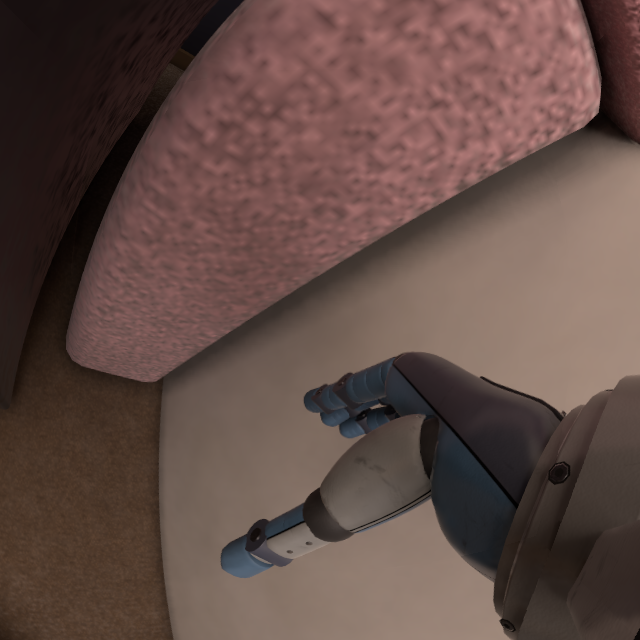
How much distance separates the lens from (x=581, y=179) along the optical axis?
7.67 inches

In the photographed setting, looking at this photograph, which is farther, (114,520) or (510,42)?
(114,520)

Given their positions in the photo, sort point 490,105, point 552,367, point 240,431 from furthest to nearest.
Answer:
point 240,431, point 552,367, point 490,105

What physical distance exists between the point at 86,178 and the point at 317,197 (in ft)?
2.148

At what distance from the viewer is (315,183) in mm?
228

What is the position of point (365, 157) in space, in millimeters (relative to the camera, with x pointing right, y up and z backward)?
(33, 117, -208)

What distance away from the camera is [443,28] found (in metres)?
0.119

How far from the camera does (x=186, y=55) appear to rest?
1139 millimetres

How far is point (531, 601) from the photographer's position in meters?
0.025

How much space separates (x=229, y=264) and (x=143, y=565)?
67.7 cm

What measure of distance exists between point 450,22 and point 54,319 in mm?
813

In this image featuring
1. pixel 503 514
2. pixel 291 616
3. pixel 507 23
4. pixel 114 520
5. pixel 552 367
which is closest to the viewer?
pixel 503 514

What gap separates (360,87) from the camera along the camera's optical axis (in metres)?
0.158

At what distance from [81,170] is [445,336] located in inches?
25.74

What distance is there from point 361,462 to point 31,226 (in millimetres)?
435

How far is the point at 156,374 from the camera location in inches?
23.10

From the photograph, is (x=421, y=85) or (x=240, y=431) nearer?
(x=421, y=85)

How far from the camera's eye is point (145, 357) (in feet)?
1.651

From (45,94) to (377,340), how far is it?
1.190ft

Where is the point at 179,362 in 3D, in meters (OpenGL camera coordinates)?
(-0.257, -0.078, -0.543)

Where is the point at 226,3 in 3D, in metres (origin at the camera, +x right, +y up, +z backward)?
(-0.457, 1.548, -0.962)

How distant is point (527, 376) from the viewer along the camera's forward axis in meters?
0.201
